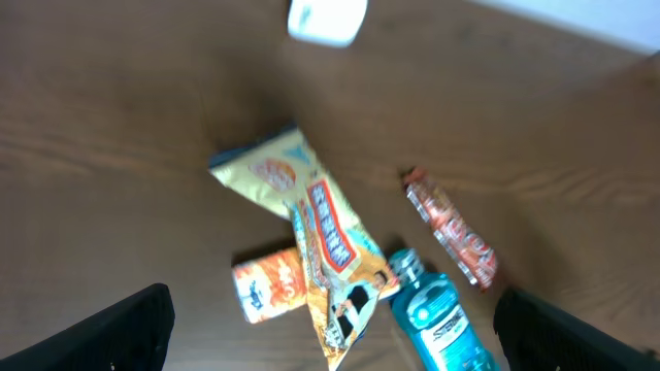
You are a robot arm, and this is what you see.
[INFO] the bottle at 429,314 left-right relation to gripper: right
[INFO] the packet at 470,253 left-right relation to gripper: right
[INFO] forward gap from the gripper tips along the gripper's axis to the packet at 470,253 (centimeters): 25
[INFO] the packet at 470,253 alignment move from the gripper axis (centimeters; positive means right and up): [17, -17]
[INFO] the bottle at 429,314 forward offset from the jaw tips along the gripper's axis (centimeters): 18
